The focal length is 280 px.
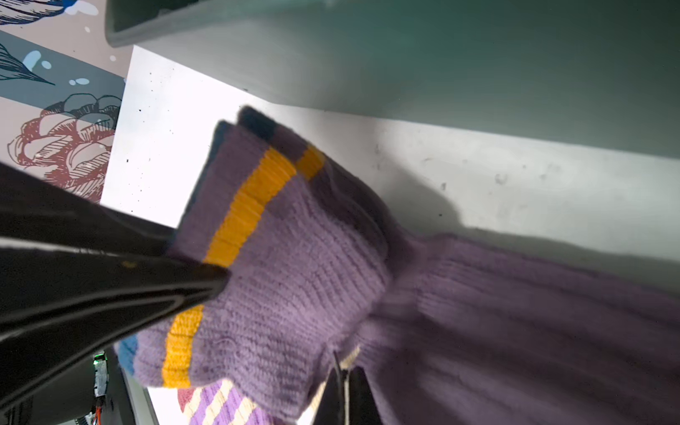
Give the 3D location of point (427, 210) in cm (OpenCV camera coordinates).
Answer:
(3.4, -0.1, 10.7)

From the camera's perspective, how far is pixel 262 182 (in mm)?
79

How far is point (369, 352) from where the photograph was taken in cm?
10.1

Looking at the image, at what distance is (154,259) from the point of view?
7.4 cm

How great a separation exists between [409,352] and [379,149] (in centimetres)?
7.7

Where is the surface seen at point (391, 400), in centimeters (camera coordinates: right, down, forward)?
(1.8, 6.0, 9.4)

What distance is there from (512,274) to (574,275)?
0.047ft

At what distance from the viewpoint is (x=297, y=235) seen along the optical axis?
8.4 centimetres

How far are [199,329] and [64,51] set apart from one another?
581 mm

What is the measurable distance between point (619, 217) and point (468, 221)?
38mm

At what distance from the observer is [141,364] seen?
0.095m

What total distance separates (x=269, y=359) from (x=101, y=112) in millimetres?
596

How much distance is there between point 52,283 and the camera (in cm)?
5.6

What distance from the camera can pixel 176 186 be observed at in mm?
274

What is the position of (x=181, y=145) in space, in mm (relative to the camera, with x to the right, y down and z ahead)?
(-154, -61, 279)

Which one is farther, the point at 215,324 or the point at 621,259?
the point at 215,324

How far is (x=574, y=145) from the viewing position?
0.263ft

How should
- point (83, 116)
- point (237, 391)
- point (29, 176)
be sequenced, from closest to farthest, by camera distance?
point (29, 176), point (237, 391), point (83, 116)

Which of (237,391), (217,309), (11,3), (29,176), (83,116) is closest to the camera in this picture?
(29,176)

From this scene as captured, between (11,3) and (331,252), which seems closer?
(331,252)

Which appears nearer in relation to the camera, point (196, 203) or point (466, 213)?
point (196, 203)

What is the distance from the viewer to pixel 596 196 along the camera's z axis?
0.076 m

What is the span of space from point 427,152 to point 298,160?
2.16 inches
